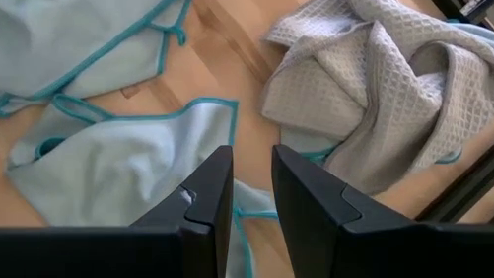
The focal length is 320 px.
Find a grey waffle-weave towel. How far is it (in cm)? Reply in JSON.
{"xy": [389, 83], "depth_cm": 27.1}
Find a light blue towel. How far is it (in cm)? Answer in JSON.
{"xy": [51, 9], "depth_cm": 28.3}
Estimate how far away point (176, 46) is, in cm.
34.8
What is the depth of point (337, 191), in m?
0.072
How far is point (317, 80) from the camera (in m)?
0.294
